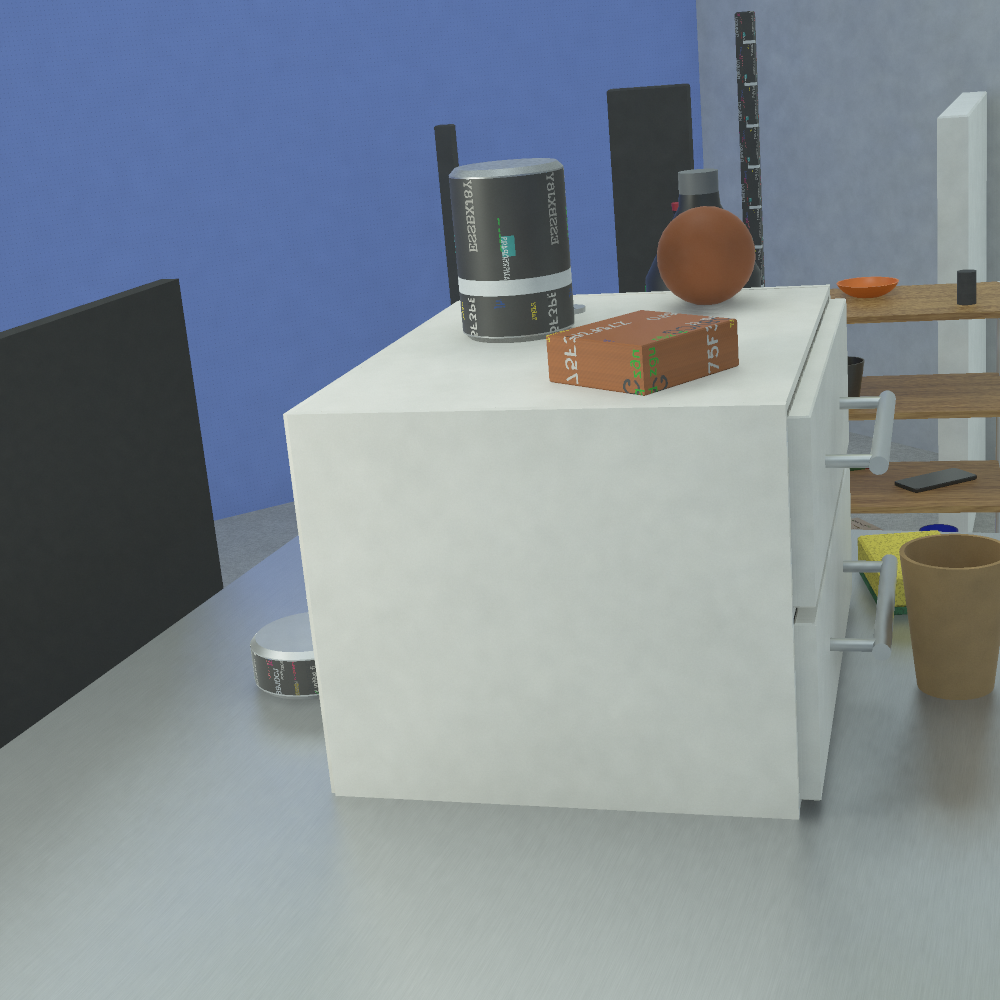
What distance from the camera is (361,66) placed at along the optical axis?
14.594ft

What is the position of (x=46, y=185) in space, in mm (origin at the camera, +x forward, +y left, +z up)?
(4059, 1178, 817)

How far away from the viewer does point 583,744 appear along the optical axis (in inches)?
34.47

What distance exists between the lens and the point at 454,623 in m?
0.874

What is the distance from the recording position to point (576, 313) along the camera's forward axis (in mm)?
1083

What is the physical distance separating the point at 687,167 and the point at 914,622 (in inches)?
100.27

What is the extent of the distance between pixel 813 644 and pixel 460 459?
0.698 feet

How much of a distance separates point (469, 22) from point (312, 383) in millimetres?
1159

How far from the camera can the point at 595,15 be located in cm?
481.7

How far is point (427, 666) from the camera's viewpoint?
88.6cm

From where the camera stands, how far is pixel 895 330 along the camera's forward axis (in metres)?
4.568

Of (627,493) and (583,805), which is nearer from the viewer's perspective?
(627,493)

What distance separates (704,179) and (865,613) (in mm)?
343

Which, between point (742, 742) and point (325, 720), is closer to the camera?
point (742, 742)

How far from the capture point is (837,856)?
815 millimetres

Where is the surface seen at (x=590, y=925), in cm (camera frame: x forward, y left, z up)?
(77.3, -4.5, -21.0)

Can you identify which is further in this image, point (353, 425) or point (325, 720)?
point (325, 720)
